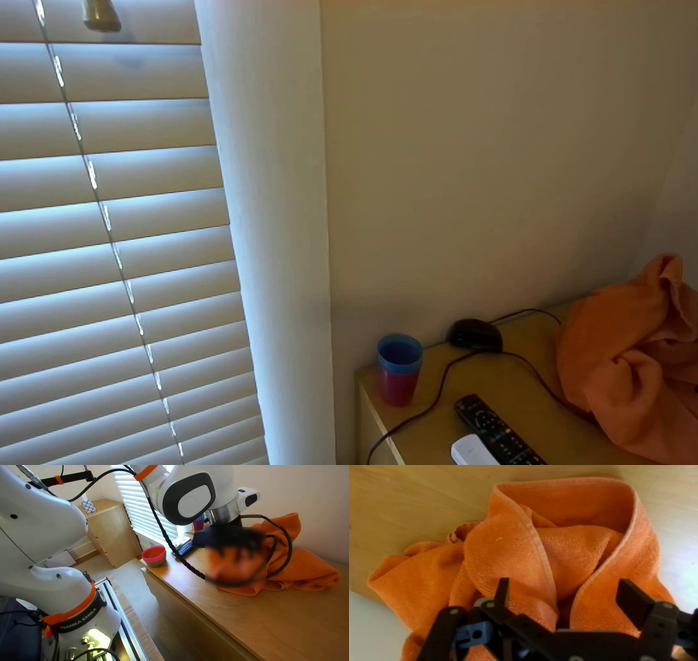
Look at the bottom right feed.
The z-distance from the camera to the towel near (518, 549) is 0.169 m.
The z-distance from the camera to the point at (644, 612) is 0.125 m.
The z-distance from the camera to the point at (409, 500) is 0.267 m.
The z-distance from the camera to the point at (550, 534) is 0.187 m.
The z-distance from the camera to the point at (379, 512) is 0.289 m.
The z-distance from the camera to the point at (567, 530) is 0.191 m.
